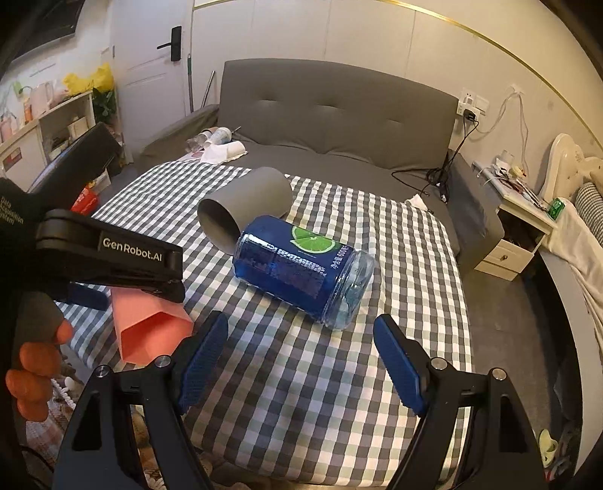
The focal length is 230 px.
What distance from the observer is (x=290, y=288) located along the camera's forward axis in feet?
0.58

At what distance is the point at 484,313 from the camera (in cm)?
82.4

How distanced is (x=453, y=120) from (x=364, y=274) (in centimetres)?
107.3

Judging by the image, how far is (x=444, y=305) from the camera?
22.8 cm

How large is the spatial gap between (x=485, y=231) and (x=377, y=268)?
0.57 meters

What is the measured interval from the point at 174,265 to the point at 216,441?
0.13 meters

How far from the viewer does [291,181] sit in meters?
0.38

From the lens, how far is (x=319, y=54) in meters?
0.81

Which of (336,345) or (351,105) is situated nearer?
(336,345)

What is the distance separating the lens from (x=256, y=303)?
21.7 cm

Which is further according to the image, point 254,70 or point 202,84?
point 202,84

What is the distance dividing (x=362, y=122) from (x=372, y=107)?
0.09 m

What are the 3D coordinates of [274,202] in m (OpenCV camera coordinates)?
(-0.031, -0.056, 0.253)

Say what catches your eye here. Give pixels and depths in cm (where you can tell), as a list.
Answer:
- pink cup (151, 328)
- grey sofa (332, 121): 92.8 cm
- nightstand (516, 226)
- blue bottle (302, 271): 17.2 cm

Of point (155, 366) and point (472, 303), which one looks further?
point (472, 303)

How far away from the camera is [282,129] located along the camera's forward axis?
998 mm

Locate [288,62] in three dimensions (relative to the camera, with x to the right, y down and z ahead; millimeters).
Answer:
(-64, -891, 812)

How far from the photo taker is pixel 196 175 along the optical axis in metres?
0.38
